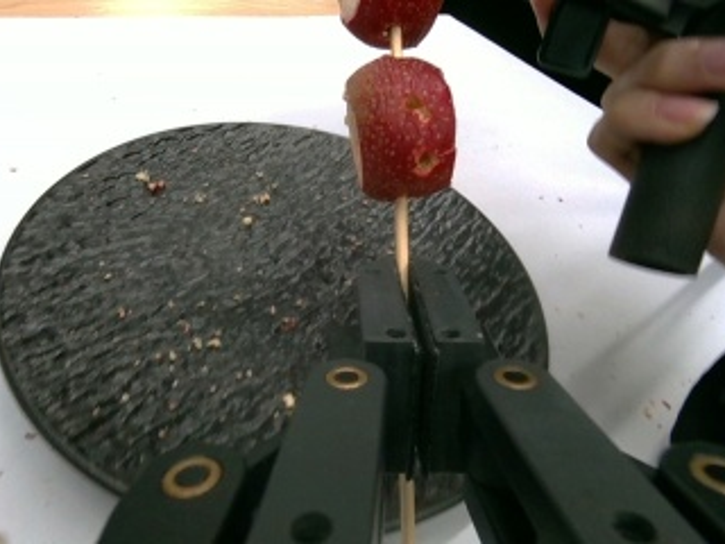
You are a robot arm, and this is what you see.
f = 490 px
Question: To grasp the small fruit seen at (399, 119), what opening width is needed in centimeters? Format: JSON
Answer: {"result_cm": 2.1}

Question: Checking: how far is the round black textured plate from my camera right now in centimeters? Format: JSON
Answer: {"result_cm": 19.1}

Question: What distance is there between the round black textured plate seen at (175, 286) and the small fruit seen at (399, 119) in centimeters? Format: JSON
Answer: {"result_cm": 13.0}

